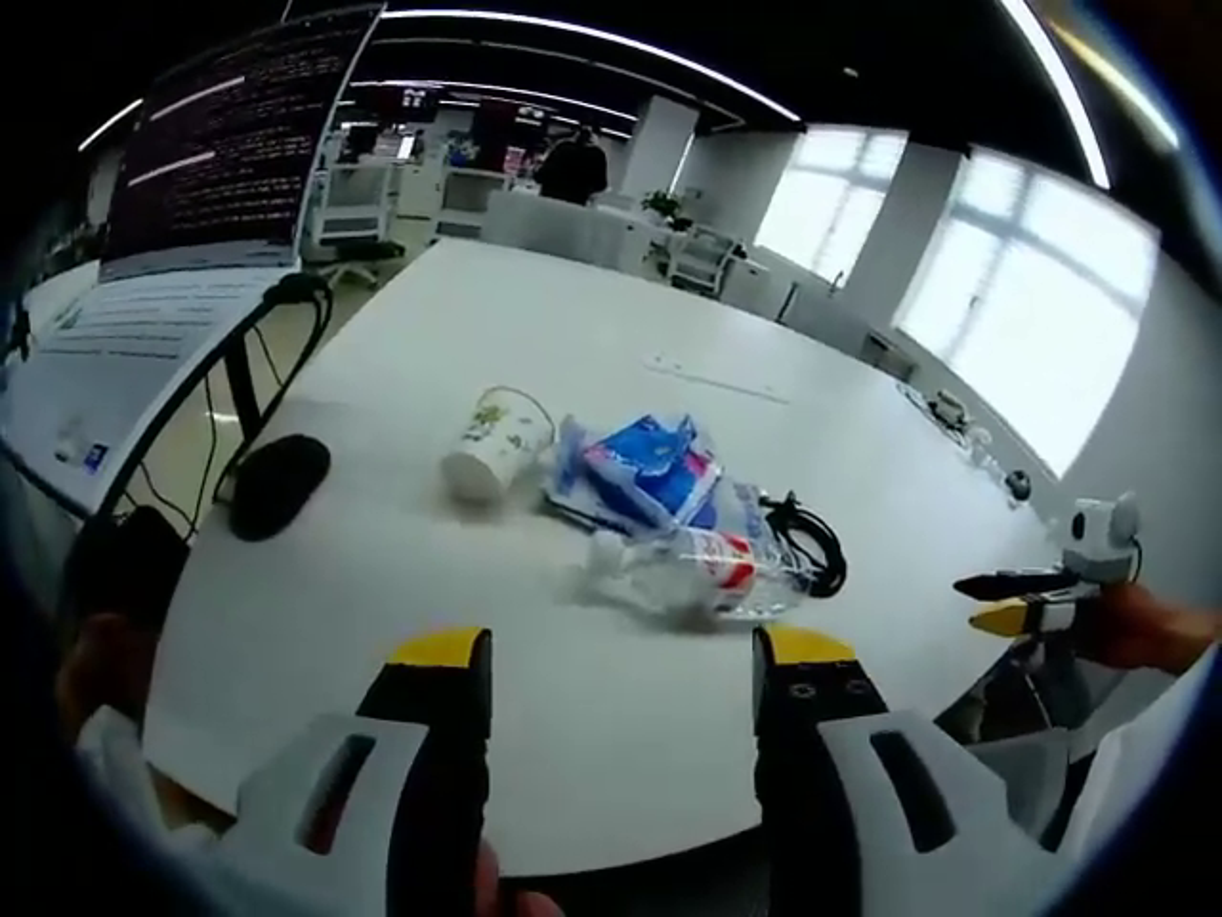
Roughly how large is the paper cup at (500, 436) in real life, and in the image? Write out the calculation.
Physical size ~ 10.0 cm
Opposite edges: (452, 495), (533, 398)
Size in pixels = sqrt((533 - 452)**2 + (495 - 398)**2) = 126 px
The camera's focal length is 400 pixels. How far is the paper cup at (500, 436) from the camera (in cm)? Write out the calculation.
Depth = focal length * physical size / size in pixels = 400 * 10.0 / 126 = 31.7 cm
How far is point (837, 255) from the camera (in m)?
2.986
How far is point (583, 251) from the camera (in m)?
1.078
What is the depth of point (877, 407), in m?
0.945
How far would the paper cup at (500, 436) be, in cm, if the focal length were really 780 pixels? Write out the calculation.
Depth = focal length * physical size / size in pixels = 780 * 10.0 / 126 = 61.9 cm
